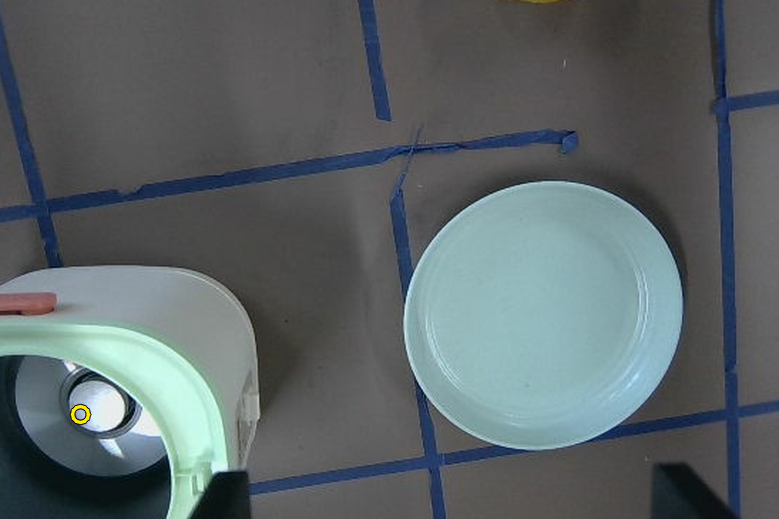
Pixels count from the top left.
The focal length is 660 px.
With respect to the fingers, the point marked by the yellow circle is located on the left.
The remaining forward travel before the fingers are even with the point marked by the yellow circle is 25.6 cm.
